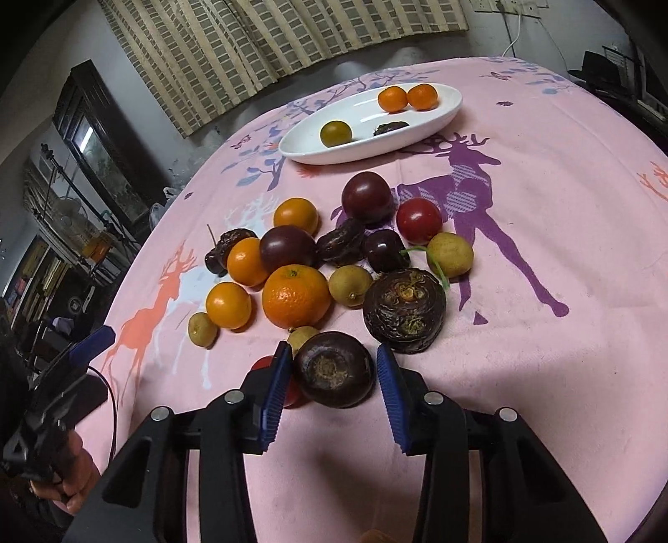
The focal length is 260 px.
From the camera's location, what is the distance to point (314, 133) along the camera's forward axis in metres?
0.35

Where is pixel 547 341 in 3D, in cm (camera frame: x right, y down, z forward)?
(10.5, 2.8, 9.3)

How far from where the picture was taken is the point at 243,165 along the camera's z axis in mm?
422

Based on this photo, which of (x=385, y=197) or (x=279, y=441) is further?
(x=385, y=197)

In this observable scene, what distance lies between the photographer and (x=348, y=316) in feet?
0.51

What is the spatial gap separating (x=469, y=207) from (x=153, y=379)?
0.32 metres

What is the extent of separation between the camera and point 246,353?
0.554ft

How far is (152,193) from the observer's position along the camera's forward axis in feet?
4.05

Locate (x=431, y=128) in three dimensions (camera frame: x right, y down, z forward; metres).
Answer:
(0.093, -0.151, 0.203)

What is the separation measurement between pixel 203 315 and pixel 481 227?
0.704ft

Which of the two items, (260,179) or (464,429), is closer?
(464,429)

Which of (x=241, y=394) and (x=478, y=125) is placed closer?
(x=241, y=394)

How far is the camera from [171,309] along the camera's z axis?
0.25 metres

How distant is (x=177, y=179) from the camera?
48.88 inches

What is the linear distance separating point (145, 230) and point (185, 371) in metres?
1.81

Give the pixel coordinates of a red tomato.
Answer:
(292, 393)

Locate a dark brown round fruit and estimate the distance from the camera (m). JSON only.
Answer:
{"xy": [333, 369], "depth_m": 0.112}

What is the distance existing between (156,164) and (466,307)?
1839mm

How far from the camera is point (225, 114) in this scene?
998 mm
